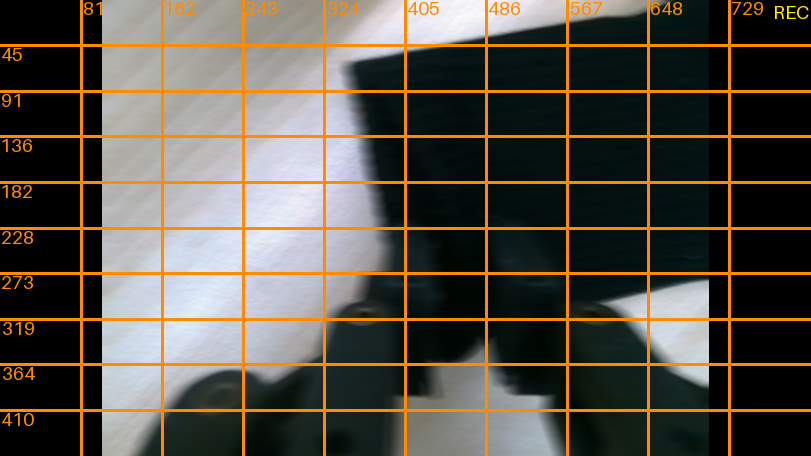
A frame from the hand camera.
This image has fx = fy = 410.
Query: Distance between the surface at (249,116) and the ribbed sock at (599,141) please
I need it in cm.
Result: 9.1 cm.
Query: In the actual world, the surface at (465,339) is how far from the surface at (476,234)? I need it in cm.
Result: 2.4 cm.
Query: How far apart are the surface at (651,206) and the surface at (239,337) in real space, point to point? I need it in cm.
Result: 11.0 cm.
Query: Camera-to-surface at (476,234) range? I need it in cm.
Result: 9.3 cm.
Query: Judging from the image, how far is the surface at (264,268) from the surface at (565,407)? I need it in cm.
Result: 8.1 cm.
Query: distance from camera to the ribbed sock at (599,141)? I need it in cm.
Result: 9.8 cm.
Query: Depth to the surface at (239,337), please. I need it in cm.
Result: 11.1 cm.
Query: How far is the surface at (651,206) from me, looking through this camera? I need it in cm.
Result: 9.7 cm.
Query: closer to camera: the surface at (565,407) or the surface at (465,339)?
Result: The surface at (565,407).
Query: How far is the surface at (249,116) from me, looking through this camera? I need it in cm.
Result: 11.3 cm.
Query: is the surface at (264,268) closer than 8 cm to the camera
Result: No.
